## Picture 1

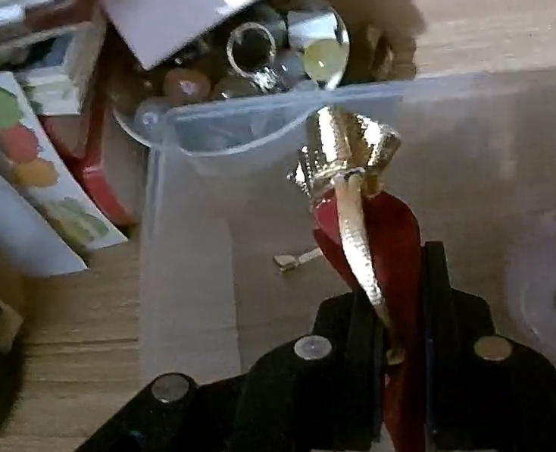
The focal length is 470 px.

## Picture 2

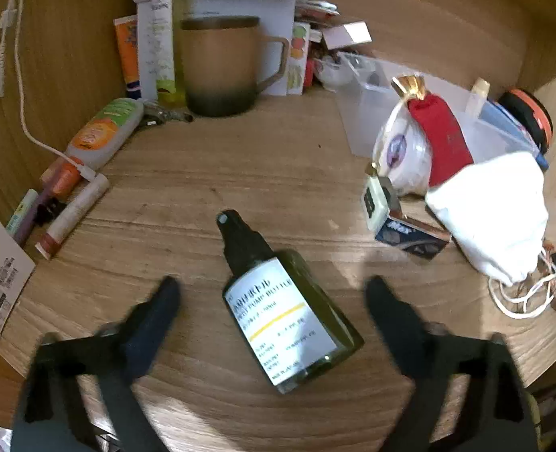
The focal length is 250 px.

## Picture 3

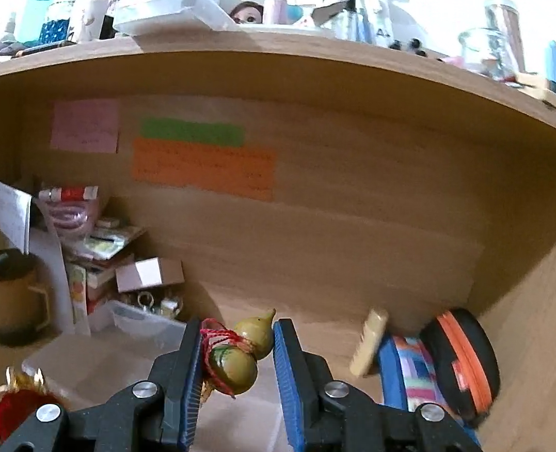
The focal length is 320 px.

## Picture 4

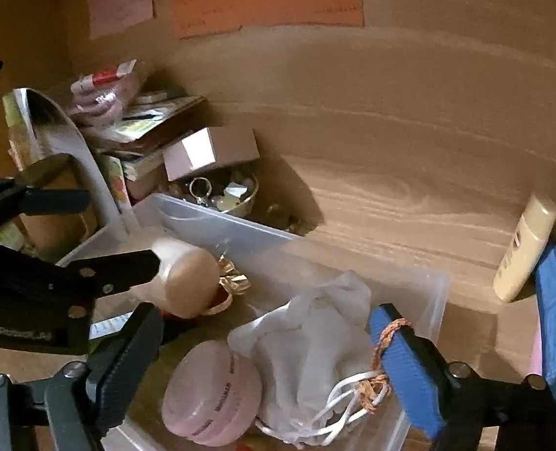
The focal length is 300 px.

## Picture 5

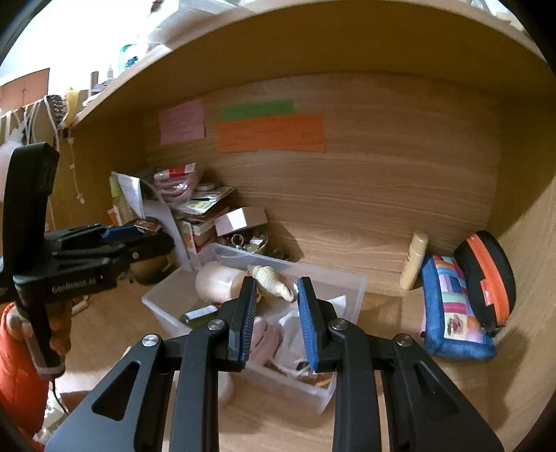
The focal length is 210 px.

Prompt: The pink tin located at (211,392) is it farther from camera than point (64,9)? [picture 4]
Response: No.

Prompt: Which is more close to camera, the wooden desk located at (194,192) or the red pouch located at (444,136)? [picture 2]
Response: The red pouch.

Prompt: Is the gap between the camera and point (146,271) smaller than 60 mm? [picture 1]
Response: No.

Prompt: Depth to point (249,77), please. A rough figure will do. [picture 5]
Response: About 268 mm.

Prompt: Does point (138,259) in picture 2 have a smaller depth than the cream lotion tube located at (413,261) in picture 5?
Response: Yes.

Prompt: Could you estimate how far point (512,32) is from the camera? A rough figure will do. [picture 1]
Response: About 247 mm.

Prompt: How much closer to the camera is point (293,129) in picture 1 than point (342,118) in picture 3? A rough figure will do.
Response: 223 mm.

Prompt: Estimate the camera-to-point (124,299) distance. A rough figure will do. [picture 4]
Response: About 257 mm.

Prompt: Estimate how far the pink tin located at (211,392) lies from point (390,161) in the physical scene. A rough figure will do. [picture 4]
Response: About 235 mm.

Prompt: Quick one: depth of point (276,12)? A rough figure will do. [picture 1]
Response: About 186 mm.

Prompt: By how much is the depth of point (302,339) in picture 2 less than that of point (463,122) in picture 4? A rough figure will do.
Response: 126 mm.

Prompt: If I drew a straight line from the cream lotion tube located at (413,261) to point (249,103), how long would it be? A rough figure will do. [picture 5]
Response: About 382 mm.

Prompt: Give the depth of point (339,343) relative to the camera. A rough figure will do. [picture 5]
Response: About 67 mm.

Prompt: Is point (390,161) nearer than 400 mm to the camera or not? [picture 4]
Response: Yes.

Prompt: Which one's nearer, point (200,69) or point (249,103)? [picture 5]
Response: Point (200,69).

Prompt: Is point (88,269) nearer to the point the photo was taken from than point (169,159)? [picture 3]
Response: Yes.

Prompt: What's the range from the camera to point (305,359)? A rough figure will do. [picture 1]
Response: About 81 mm.

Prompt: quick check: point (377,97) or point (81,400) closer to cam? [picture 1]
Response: Point (377,97).

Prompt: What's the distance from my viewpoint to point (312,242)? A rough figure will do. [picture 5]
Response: About 406 mm.

